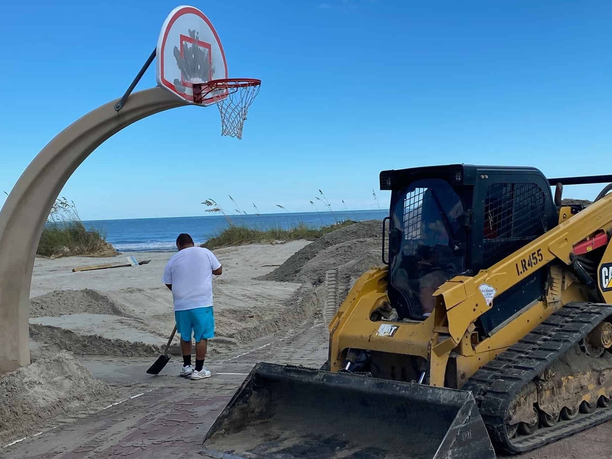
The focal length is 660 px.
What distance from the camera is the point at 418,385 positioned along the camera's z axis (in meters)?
4.38

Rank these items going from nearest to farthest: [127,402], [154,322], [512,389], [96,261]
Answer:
[512,389] → [127,402] → [154,322] → [96,261]

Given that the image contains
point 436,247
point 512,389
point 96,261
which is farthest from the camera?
point 96,261

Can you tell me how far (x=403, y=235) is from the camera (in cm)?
564

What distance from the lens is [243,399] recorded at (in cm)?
513

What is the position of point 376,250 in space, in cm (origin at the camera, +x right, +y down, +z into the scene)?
(157, 46, 1468)

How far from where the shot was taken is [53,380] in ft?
20.6

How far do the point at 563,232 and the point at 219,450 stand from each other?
3.28 metres

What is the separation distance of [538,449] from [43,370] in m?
4.42

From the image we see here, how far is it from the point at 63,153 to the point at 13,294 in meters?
1.38

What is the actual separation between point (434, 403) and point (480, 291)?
0.98 metres

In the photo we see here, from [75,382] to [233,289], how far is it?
6.37 meters

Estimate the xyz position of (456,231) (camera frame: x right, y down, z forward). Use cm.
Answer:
(119, 2, 522)

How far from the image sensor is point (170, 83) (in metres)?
6.13

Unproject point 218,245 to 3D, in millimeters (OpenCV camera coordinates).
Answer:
(-3124, 566, 23830)

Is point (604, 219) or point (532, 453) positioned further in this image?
point (604, 219)

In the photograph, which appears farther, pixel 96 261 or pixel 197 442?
pixel 96 261

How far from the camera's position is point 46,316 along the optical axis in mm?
10081

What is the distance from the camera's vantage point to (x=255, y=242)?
2282 centimetres

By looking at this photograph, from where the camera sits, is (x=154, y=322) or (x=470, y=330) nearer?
(x=470, y=330)

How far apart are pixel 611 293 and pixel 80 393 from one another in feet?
16.6

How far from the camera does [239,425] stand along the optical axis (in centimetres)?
509

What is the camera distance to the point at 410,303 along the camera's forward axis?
552 centimetres
